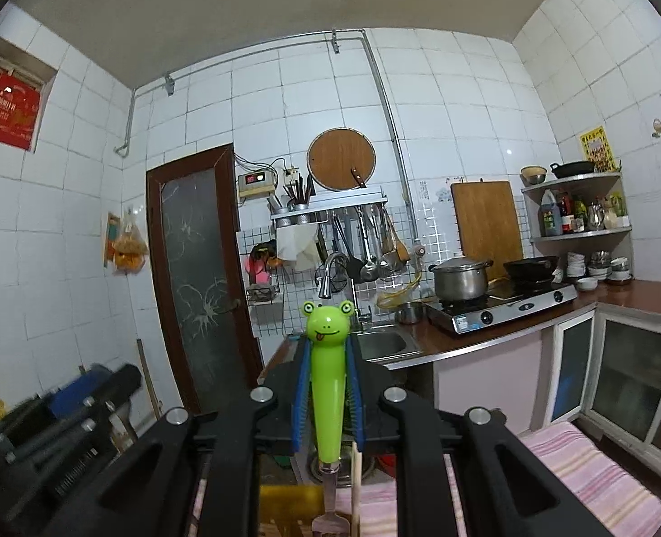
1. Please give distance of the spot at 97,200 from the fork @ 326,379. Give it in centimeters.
189.5 centimeters.
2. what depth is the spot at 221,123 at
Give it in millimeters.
1454 millimeters.
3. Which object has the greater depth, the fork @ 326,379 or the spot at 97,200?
The spot at 97,200.
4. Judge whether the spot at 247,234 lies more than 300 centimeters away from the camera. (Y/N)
N.
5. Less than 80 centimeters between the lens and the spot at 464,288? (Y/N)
N.
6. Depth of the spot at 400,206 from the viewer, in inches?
56.4 inches.
